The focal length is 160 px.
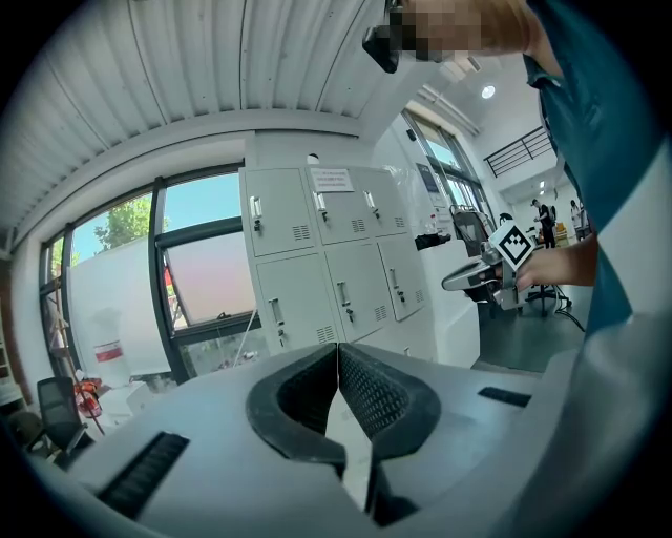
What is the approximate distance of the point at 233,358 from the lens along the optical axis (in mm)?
1177

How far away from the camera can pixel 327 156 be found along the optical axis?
4.654 feet

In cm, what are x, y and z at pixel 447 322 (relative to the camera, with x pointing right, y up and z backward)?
(74.2, -36.5, -89.0)

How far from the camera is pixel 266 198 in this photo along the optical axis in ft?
2.175

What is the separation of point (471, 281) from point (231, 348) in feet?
5.511

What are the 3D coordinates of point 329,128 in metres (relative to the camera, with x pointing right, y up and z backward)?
(-0.072, 1.522, -1.411)

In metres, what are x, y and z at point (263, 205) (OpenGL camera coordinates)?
(-0.329, 0.279, -0.653)

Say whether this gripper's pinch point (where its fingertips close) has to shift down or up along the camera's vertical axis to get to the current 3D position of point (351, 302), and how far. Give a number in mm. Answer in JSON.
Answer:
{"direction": "down", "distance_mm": 113}

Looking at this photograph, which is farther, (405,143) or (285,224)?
(405,143)

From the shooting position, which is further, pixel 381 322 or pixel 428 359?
pixel 428 359

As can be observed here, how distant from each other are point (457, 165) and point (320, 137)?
14.051 feet

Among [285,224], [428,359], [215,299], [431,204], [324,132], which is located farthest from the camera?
[431,204]

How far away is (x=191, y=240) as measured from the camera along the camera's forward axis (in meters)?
1.157

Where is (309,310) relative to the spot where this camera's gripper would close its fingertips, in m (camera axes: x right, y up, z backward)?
(-0.122, -0.133, -0.551)

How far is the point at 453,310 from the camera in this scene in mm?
924

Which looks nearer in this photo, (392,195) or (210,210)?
(392,195)

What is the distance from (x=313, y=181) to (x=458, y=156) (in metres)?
5.766

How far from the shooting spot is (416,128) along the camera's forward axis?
2.786 meters

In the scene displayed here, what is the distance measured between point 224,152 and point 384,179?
1553 mm

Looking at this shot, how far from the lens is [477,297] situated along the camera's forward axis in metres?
0.274

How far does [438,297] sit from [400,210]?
623 millimetres

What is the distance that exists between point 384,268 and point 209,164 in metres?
1.970

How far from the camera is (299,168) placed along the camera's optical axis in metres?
0.744

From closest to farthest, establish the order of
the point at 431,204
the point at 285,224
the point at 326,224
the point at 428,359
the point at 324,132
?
the point at 285,224
the point at 326,224
the point at 428,359
the point at 324,132
the point at 431,204

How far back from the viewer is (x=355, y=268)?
771 mm

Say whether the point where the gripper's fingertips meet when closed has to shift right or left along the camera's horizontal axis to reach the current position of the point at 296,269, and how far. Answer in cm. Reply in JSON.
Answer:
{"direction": "left", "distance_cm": 17.6}

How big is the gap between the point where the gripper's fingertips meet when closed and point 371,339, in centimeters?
73.6
